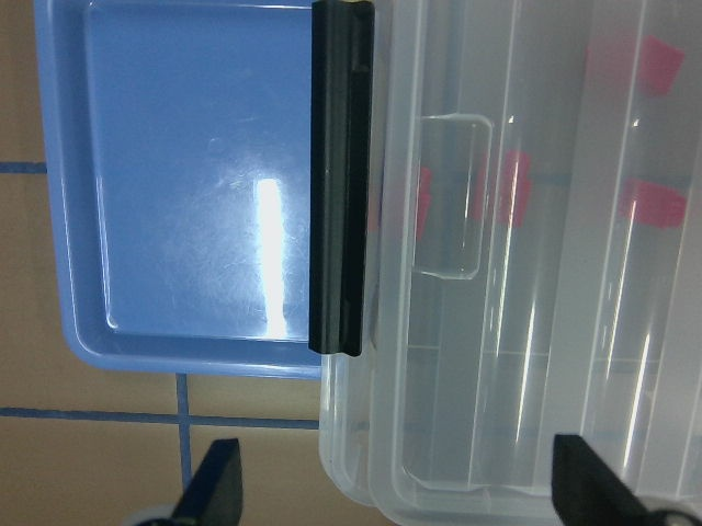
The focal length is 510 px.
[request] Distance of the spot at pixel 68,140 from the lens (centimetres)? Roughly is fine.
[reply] Approx. 40 centimetres.
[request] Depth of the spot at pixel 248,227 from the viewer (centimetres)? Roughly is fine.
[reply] Approx. 43 centimetres.
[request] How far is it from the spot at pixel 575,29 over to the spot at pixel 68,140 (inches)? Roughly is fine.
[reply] Approx. 16 inches.
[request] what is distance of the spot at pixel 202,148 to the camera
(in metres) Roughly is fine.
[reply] Approx. 0.41 metres.
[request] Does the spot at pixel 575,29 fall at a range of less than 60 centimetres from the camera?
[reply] Yes.
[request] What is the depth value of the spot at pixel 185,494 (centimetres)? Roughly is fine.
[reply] Approx. 12 centimetres.
